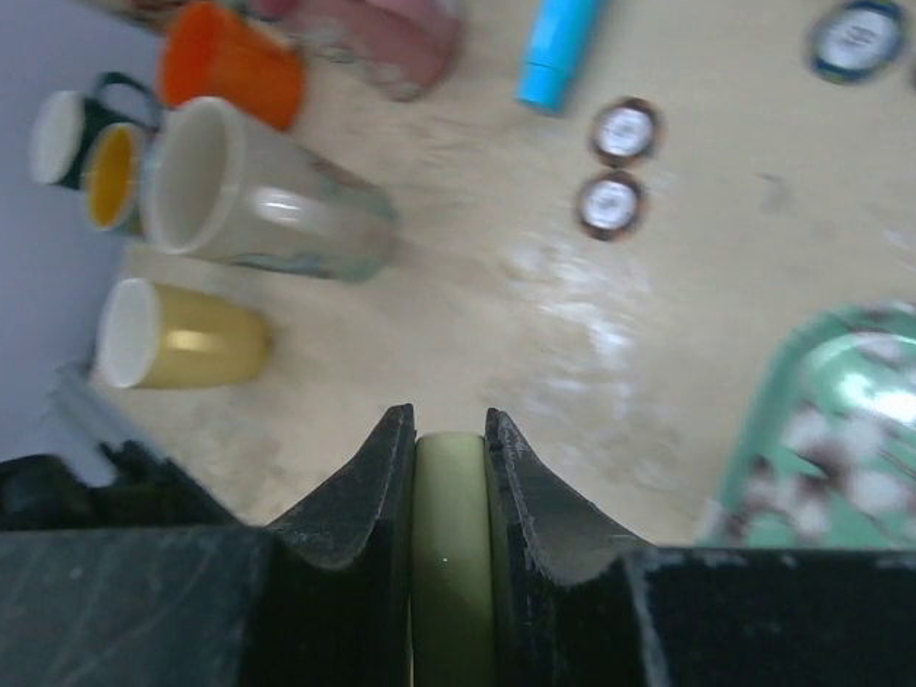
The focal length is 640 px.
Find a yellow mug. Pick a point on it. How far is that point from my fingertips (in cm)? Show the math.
Where the fingertips would meet: pixel (450, 457), depth ≈ 14.8 cm
Yellow mug: pixel (181, 339), depth ≈ 44.7 cm
Forward = object depth - fingertip depth = 44.7 - 14.8 = 29.9 cm
Right of the fingertips ≈ -19.4 cm
Down from the fingertips ≈ -3.0 cm
Total distance = sqrt(forward^2 + right^2 + down^2) = sqrt(29.9^2 + (-19.4)^2 + (-3.0)^2) = 35.8 cm
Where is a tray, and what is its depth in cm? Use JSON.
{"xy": [900, 449], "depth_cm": 26.0}
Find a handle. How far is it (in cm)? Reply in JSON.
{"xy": [113, 79], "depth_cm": 54.6}
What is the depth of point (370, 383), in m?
0.45
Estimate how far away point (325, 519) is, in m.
0.08
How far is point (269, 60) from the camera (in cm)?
50.0
